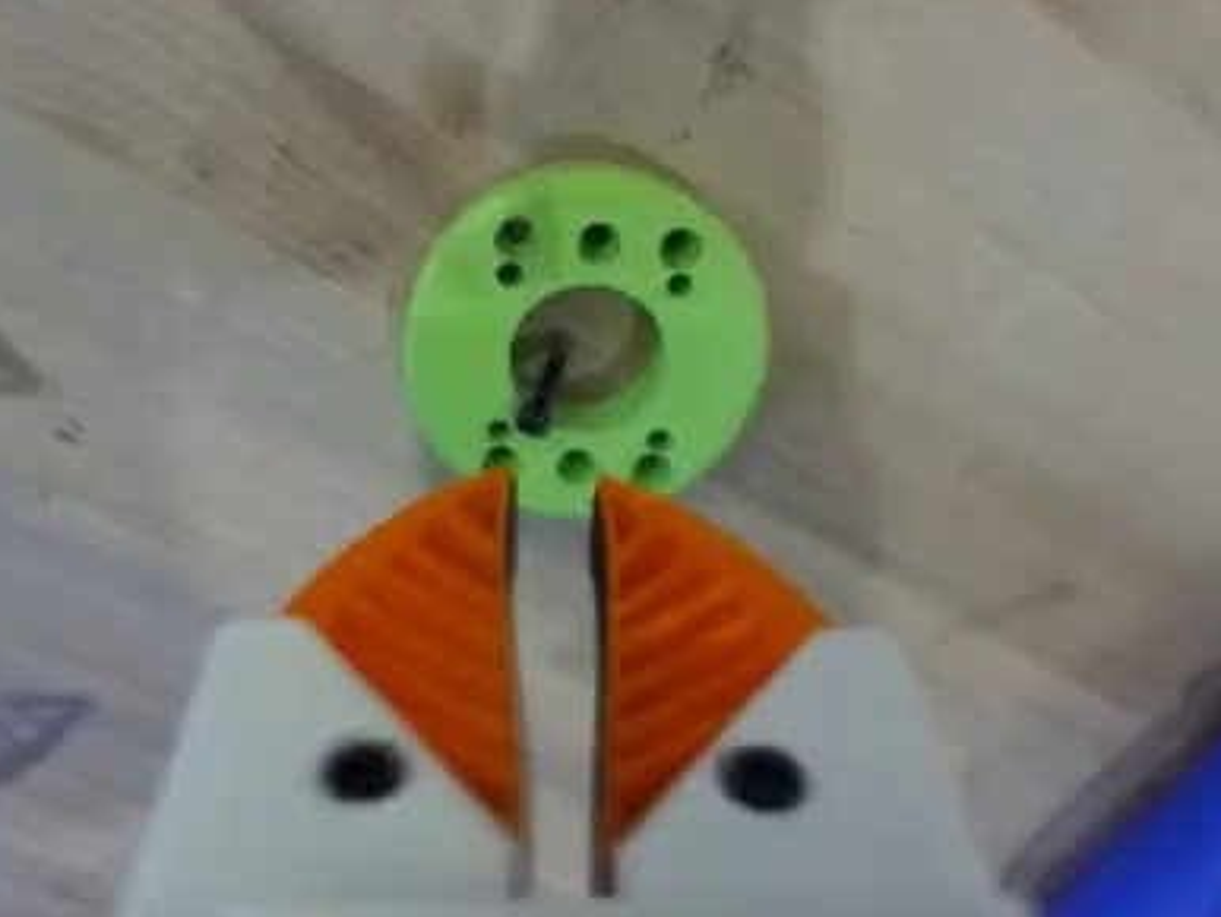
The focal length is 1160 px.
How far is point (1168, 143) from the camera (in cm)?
27.6
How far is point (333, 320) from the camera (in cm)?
29.1
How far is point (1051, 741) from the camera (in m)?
0.36
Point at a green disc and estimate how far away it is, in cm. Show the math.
Location: (586, 226)
Endpoints: (406, 339), (767, 339)
Apparent span = 767 - 406 = 361 px
Physical span ≈ 8.6 cm
Depth = focal length · physical span / apparent span = 1160 · 8.6 / 361 = 27.6 cm
